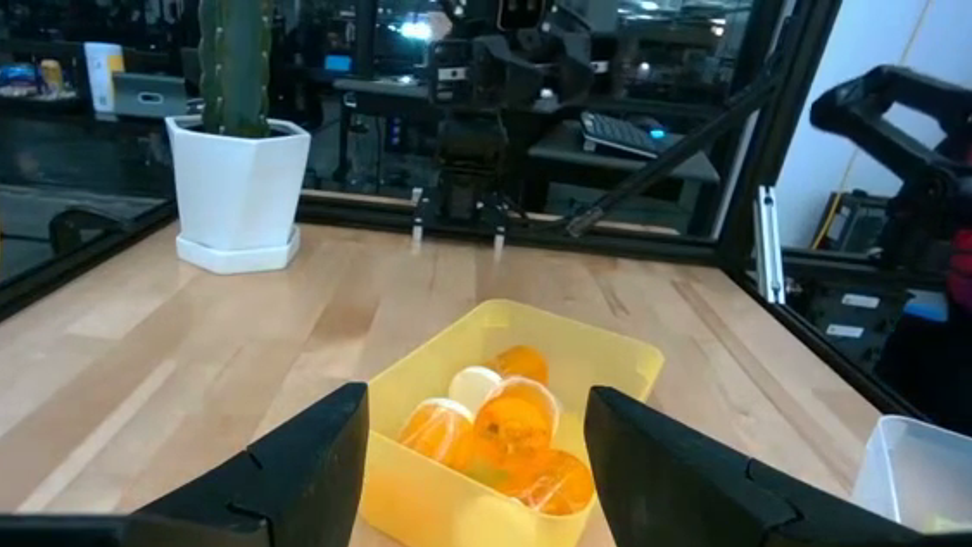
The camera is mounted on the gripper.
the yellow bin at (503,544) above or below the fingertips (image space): below
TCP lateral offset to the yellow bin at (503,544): 0.9in right
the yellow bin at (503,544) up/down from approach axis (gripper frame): 4.8in down
